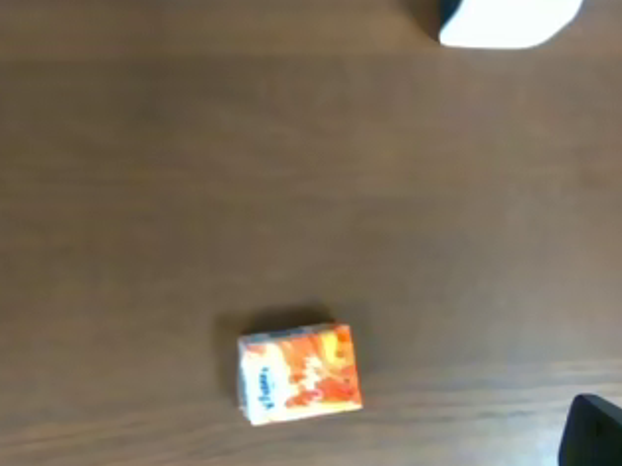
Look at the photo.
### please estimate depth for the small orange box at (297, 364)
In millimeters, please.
It's about 413 millimeters away.

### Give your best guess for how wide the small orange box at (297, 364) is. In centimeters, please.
My estimate is 7.5 centimeters.

